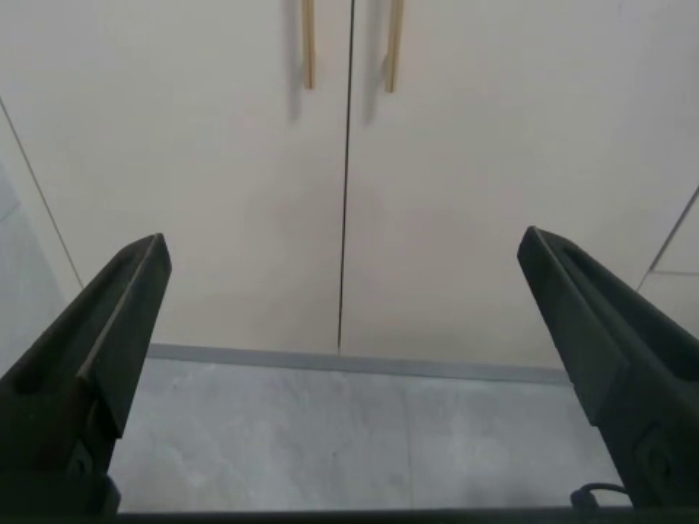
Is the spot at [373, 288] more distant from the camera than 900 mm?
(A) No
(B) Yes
A
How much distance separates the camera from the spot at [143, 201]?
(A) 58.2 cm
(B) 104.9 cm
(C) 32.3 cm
A
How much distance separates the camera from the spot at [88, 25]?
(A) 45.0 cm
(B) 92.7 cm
A
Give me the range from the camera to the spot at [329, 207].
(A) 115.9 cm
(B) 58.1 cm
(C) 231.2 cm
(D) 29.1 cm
B
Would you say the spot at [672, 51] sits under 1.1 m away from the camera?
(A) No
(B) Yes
B
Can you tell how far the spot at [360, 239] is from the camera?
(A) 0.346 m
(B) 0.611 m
B
